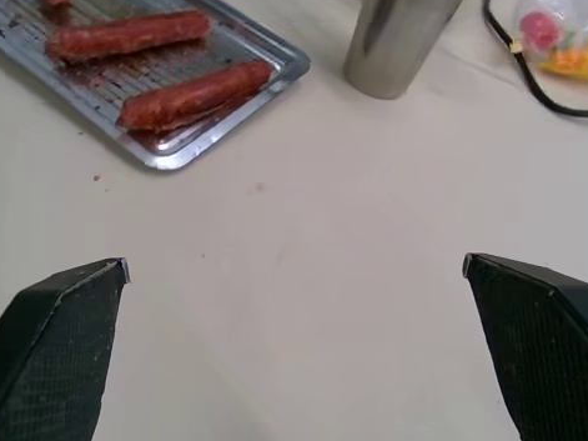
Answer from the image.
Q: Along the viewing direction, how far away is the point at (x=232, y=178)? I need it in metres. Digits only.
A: 0.251
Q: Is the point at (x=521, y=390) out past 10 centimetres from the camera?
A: no
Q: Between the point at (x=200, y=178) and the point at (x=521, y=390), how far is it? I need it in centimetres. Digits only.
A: 19.0
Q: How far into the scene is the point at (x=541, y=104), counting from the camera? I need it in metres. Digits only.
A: 0.400
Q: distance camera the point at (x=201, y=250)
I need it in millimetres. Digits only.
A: 213
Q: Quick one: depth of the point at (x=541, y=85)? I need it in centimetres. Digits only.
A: 42.2
